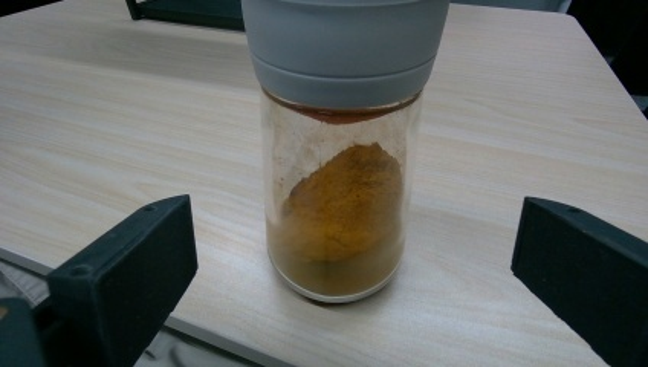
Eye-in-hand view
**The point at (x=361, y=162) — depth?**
10.3 cm

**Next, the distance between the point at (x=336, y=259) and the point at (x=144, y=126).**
21.3 cm

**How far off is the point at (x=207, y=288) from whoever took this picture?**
15.5 cm

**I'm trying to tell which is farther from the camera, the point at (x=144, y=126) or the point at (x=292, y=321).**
the point at (x=144, y=126)

